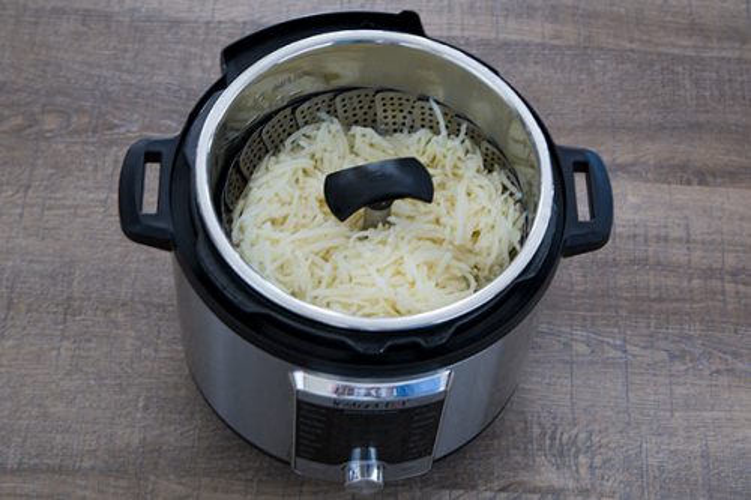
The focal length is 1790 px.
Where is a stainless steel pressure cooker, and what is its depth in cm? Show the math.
Pixel: (322, 350)
Edges: (335, 17), (367, 490)
Span in the image = sqrt((367 - 335)^2 + (490 - 17)^2) = 474 px
True span: about 32.0 cm
Depth = focal length * true span / span in the image = 1790 * 32.0 / 474 = 120.8 cm
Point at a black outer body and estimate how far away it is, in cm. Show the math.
Pixel: (310, 332)
Edges: (120, 197), (598, 246)
Span in the image = sqrt((598 - 120)^2 + (246 - 197)^2) = 481 px
True span: about 31.1 cm
Depth = focal length * true span / span in the image = 1790 * 31.1 / 481 = 115.7 cm
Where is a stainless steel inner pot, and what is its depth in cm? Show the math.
Pixel: (395, 75)
Edges: (203, 126), (548, 153)
Span in the image = sqrt((548 - 203)^2 + (153 - 126)^2) = 346 px
True span: about 24.0 cm
Depth = focal length * true span / span in the image = 1790 * 24.0 / 346 = 124.2 cm
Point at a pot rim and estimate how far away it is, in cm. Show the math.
Pixel: (340, 316)
Edges: (196, 165), (550, 201)
Span in the image = sqrt((550 - 196)^2 + (201 - 165)^2) = 356 px
True span: about 23.2 cm
Depth = focal length * true span / span in the image = 1790 * 23.2 / 356 = 116.7 cm
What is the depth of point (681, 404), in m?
1.36
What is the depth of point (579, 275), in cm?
140.8
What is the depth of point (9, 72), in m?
1.47
